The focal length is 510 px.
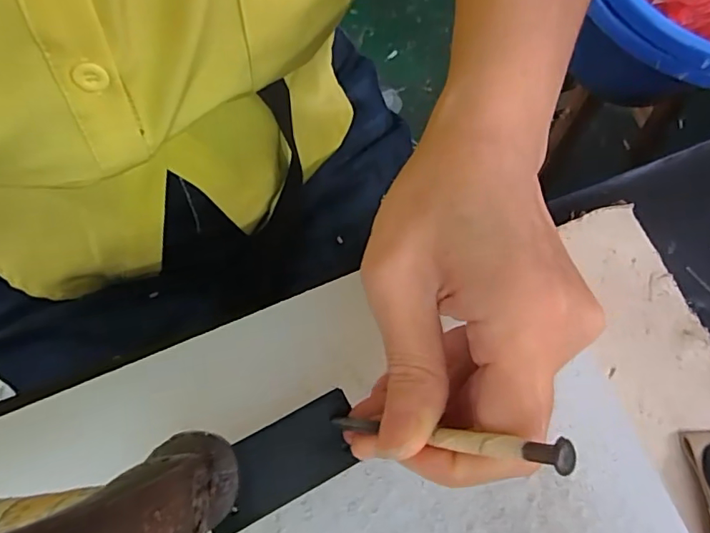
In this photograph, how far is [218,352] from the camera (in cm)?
20.7

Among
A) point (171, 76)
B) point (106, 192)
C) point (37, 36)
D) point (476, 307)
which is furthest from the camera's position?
point (106, 192)

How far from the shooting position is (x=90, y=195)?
0.937 feet

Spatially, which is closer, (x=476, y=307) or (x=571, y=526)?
(x=476, y=307)

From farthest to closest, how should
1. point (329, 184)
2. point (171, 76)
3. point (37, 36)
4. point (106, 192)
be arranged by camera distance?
1. point (329, 184)
2. point (106, 192)
3. point (171, 76)
4. point (37, 36)

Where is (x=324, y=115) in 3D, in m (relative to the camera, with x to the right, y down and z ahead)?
(-0.020, -0.105, 0.356)

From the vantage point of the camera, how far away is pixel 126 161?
24.2 centimetres

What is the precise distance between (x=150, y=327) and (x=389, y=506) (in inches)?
8.04

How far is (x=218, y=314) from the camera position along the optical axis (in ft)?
1.12

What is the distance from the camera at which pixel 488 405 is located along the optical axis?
13.4 cm

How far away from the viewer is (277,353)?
0.21m

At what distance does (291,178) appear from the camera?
0.35 metres

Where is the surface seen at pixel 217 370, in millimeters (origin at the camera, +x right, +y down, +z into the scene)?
(-55, 41, 205)

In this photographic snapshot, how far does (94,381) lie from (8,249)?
0.531 feet

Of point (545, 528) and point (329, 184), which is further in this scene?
point (329, 184)

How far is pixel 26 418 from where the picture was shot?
0.636ft

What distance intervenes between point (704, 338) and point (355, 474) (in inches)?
7.09

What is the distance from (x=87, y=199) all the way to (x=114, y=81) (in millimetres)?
104

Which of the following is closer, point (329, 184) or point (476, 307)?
point (476, 307)

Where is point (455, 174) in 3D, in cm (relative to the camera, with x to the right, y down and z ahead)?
(3.1, -2.8, 15.7)

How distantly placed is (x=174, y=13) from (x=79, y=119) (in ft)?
0.20

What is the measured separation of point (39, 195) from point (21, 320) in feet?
0.28

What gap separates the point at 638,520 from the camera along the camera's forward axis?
19.7 cm
